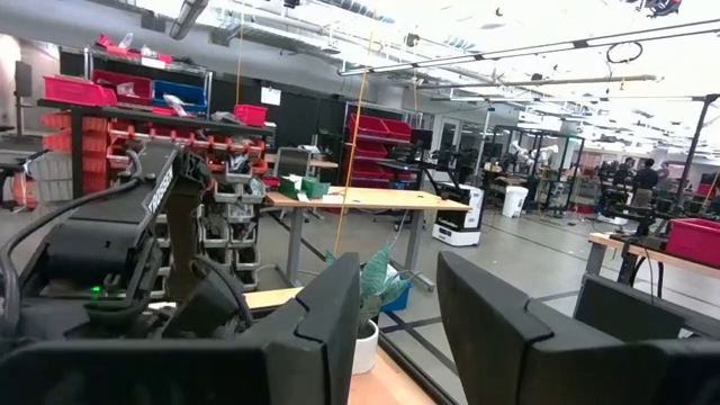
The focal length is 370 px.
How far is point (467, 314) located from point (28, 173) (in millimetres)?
2948

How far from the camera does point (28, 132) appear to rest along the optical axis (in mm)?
4159

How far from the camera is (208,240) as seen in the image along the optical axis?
2219 mm

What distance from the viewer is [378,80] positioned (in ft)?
18.655

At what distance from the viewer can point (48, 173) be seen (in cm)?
217.7

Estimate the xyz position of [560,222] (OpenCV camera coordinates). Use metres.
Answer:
(3.430, 0.303, 6.232)

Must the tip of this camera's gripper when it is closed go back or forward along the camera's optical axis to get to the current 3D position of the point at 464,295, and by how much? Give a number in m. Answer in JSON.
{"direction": "back", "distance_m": 0.028}

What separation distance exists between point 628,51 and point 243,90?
5.017 metres

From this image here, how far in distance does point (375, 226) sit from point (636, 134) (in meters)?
4.179

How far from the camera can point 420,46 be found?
5.390 metres

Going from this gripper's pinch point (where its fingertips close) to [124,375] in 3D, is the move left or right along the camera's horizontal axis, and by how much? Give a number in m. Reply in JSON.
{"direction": "left", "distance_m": 0.033}

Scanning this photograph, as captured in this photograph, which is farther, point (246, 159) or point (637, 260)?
point (637, 260)

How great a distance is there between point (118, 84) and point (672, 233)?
4513 mm

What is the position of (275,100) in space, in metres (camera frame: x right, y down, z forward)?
(-1.178, -1.416, 4.951)

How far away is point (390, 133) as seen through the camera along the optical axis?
17.576ft

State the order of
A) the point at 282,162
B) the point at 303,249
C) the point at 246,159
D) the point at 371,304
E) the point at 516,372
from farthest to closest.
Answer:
the point at 282,162
the point at 303,249
the point at 246,159
the point at 371,304
the point at 516,372

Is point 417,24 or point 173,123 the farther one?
point 417,24

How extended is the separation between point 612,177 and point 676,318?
13.725 ft

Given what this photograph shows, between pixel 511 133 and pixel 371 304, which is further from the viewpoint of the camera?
pixel 511 133

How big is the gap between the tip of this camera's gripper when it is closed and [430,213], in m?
5.066

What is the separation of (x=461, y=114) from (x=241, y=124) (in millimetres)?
4347

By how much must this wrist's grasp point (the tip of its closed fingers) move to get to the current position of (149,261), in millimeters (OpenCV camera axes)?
(-190, 29, 195)

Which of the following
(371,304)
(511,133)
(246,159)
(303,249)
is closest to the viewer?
(371,304)

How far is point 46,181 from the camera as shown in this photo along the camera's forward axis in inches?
86.01

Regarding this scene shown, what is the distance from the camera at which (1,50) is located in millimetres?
3982

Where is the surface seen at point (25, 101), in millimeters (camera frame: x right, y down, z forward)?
(-3830, -1171, 4108)

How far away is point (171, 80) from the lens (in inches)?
150.64
